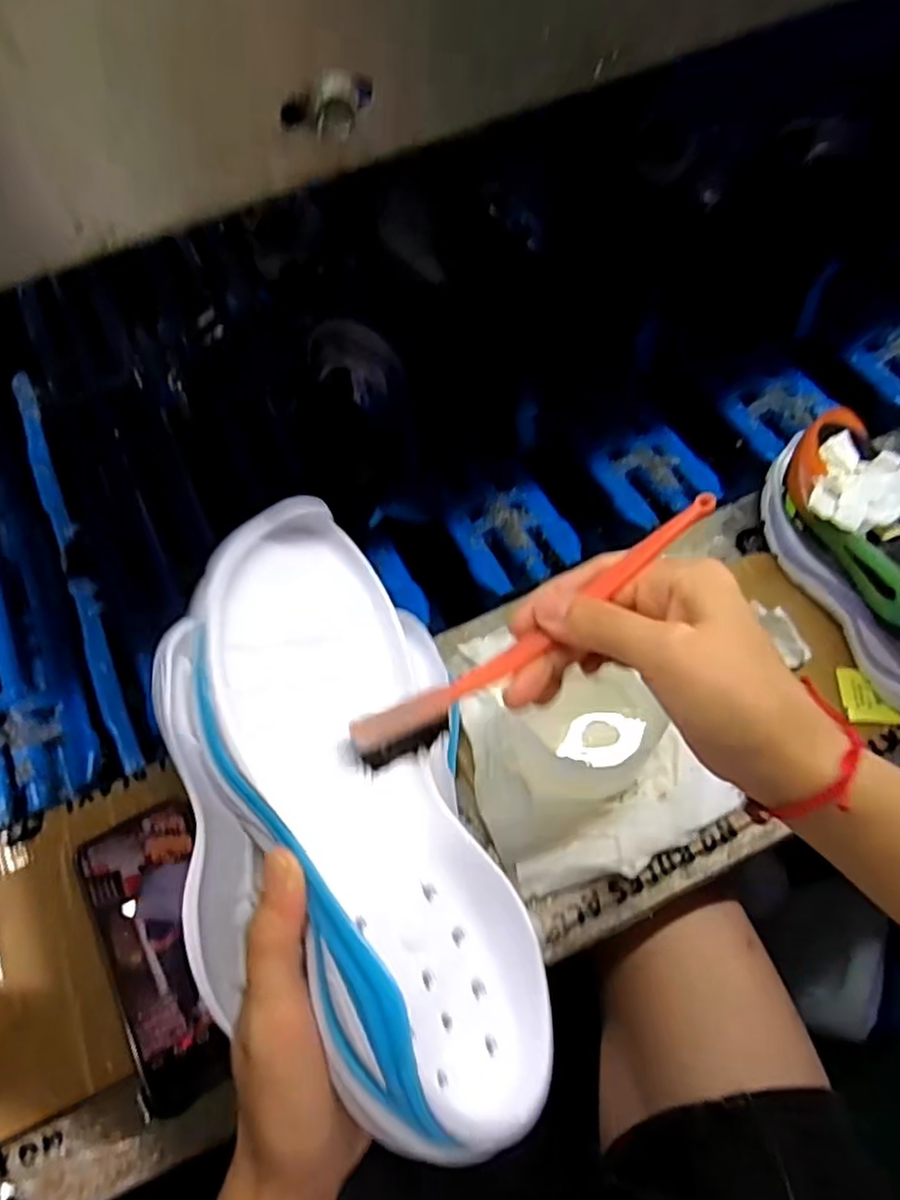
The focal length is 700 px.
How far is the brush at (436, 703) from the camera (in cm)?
27.9
